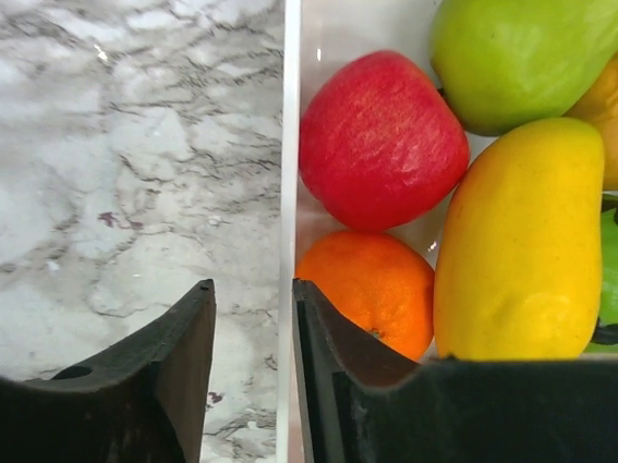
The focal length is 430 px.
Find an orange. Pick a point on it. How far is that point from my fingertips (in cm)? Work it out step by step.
Where the fingertips would meet: pixel (255, 291), depth ~ 14.9 cm
Orange: pixel (379, 283), depth ~ 18.8 cm
Forward = object depth - fingertip depth = 18.8 - 14.9 = 3.9 cm
Right of the fingertips ~ 5.3 cm
Down from the fingertips ~ 0.2 cm
Total distance = sqrt(forward**2 + right**2 + down**2) = sqrt(3.9**2 + 5.3**2 + 0.2**2) = 6.6 cm
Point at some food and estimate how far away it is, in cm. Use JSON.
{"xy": [384, 150], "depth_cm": 16.5}
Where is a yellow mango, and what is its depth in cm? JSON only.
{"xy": [517, 280], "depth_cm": 15.9}
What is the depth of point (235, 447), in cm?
29.6
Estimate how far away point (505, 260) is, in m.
0.16
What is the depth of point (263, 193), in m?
0.24
